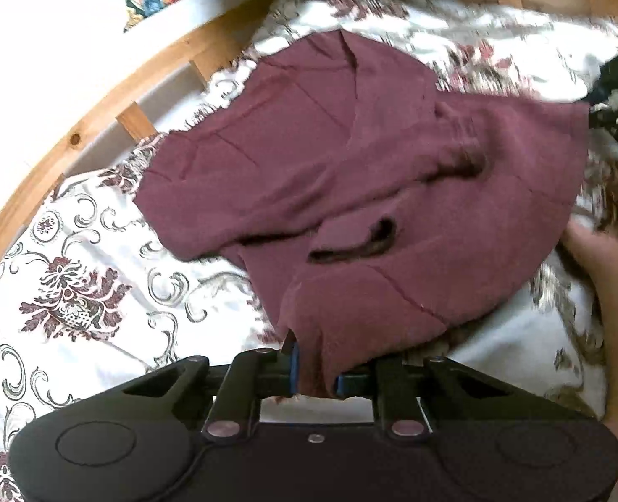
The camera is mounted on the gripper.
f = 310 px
- From the camera's point of view, is pixel (556, 363) or pixel (161, 214) farther away?
- pixel (161, 214)
- Quick check: how far is pixel (556, 363) from pixel (570, 264)? Roughly is fine. Write numbers in words.
- eight centimetres
- At what distance from the camera does pixel (546, 272) appear? Roughly is fine. Write numbers in words.
- seventeen centimetres
- Could you check which is nearer to the camera, pixel (282, 379) or pixel (261, 72)?
- pixel (282, 379)
